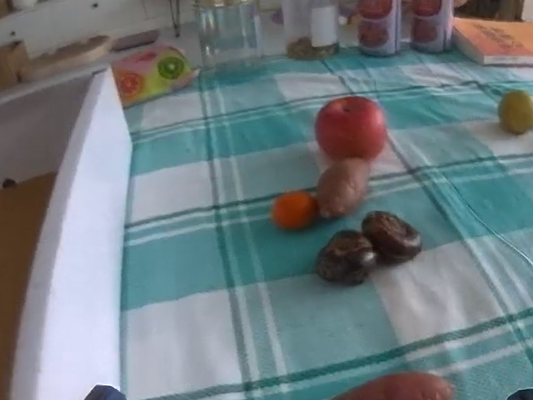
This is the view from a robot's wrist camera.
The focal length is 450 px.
Operator: With depth measured from the camera, does `depth(the orange book) < depth(the red apple)` hold?
Robot: no
Operator: With x increasing rightward, is the step dx from the image centre to the orange book positive?
Robot: yes
Operator: If I drag the orange book straight away from the red apple, which way does it move in the image, left or right?
Robot: right
Operator: If the camera may only move in a straight line, which of the red apple or the orange book is the shorter trip to bump?
Robot: the red apple
Operator: Which way, right or left, should you tell someone standing in front of the camera and facing it to turn so the white box at (77, 246) is straight ahead?
Robot: right
Operator: To put the red apple at the image centre by turning the camera, should the camera turn right or left?
Robot: right
